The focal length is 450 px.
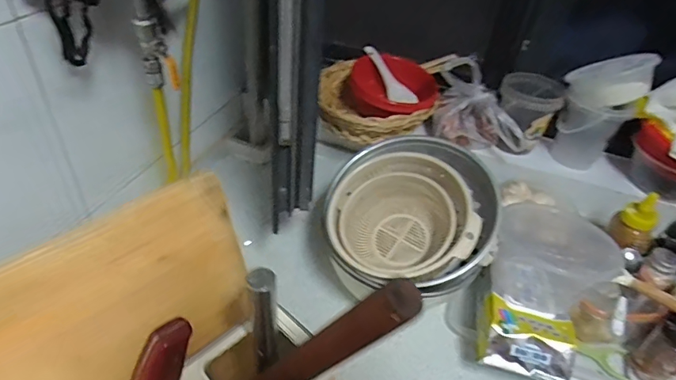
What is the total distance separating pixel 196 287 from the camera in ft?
1.45

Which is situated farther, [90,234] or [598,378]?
[598,378]

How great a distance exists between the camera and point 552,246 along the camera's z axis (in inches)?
28.29

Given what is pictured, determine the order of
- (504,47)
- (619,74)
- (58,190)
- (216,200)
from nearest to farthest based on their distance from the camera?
(216,200), (58,190), (619,74), (504,47)

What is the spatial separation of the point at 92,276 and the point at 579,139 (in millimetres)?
877

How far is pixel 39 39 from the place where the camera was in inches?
21.14

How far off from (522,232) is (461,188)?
149 mm

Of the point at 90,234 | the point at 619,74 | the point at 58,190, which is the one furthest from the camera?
the point at 619,74

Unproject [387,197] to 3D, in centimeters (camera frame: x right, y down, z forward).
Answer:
(8.2, 1.2, 74.3)

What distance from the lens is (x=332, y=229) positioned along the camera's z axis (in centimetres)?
66.4

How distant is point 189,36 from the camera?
73.6 cm

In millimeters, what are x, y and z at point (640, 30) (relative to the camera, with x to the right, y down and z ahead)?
(554, -292, 824)

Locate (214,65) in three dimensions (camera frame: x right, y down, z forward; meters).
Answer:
(-0.253, -0.256, 0.925)

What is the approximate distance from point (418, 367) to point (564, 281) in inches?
10.40

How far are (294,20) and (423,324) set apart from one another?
1.598ft

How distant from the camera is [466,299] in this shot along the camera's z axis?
2.472ft

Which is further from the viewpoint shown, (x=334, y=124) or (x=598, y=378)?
(x=334, y=124)

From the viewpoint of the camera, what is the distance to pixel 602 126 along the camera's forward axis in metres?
0.85

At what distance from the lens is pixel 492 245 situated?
633 millimetres

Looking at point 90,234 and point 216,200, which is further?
point 216,200

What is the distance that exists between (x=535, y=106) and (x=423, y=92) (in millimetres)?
227

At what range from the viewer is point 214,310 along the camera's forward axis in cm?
45.9

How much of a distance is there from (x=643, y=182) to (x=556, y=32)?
42.9cm
